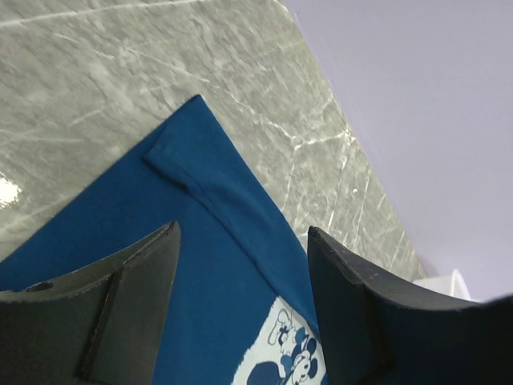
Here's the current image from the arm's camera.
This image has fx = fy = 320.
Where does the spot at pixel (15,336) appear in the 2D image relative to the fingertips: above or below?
below
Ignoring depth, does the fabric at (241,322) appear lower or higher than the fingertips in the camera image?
lower
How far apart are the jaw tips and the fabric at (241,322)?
10.2 inches
